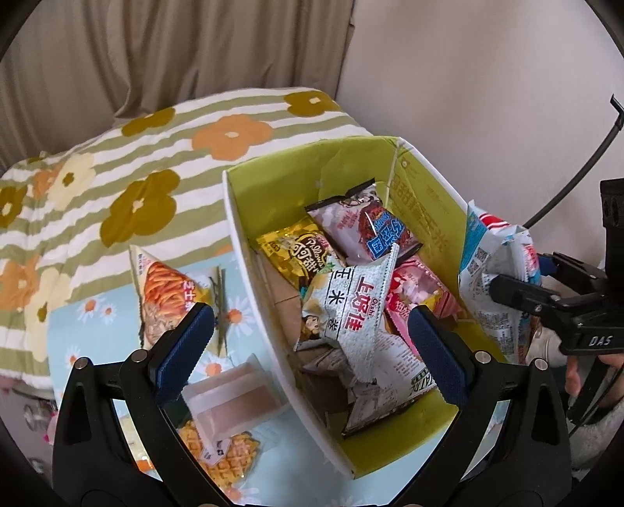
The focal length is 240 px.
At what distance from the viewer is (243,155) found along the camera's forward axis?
28.13 inches

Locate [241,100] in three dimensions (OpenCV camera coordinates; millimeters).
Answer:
(-305, -610, 889)

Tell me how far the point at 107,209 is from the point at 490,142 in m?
1.204

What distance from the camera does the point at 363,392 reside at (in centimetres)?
18.1

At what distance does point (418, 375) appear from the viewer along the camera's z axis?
0.590 ft

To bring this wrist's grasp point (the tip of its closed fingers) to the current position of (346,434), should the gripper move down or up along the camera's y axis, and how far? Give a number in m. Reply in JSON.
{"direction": "down", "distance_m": 0.141}

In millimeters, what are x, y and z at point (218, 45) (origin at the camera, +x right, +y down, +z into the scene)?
(-426, -891, 765)

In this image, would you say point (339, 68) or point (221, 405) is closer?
point (221, 405)

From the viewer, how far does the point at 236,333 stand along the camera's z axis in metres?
0.266

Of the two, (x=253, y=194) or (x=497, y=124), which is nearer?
(x=253, y=194)

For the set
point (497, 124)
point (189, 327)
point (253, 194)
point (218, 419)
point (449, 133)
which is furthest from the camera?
point (449, 133)

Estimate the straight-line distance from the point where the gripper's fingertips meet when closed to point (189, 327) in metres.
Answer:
0.069

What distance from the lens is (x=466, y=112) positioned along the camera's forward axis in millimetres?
580

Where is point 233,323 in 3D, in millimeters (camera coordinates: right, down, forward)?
(-96, 103, 272)

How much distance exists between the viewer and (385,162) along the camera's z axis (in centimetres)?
33.4

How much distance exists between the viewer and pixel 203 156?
2.271ft

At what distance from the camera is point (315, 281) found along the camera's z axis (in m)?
0.216

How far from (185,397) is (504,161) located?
35.09 inches

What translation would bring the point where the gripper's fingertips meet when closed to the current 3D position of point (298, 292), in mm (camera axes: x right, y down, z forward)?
(-17, 31, 169)

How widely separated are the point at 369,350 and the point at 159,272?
0.217m

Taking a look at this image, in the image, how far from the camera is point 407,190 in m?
0.323

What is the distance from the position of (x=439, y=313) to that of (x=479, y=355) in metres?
0.232

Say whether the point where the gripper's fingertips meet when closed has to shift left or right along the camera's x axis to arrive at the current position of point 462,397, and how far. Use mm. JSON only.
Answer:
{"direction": "right", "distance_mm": 50}

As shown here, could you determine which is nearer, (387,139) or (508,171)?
(387,139)

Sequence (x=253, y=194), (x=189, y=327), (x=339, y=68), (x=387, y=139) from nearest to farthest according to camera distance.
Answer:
1. (x=189, y=327)
2. (x=253, y=194)
3. (x=387, y=139)
4. (x=339, y=68)

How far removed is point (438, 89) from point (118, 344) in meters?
1.058

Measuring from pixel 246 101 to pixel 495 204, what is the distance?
1039 millimetres
